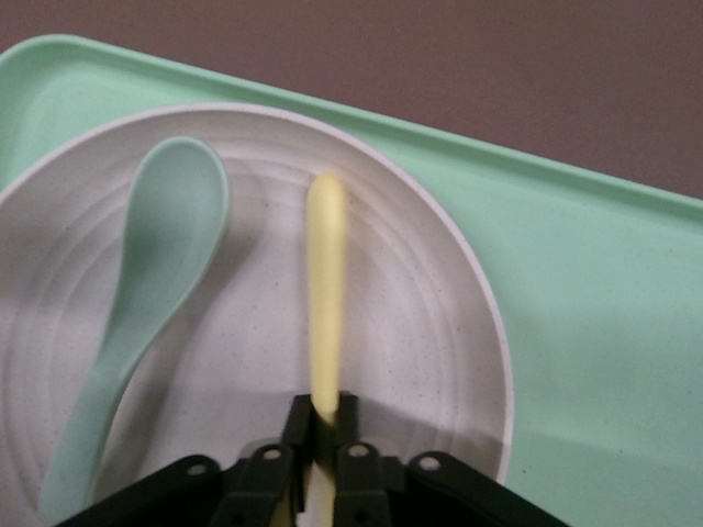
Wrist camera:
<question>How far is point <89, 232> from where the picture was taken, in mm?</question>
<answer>approximately 160 mm</answer>
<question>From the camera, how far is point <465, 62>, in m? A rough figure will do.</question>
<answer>approximately 0.17 m</answer>
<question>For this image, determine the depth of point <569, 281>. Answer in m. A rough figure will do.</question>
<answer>approximately 0.17 m</answer>
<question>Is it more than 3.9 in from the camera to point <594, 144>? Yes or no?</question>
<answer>yes</answer>
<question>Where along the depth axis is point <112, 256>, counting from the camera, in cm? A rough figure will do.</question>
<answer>approximately 16 cm</answer>
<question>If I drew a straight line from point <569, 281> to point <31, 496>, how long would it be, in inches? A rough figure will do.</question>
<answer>approximately 9 in</answer>
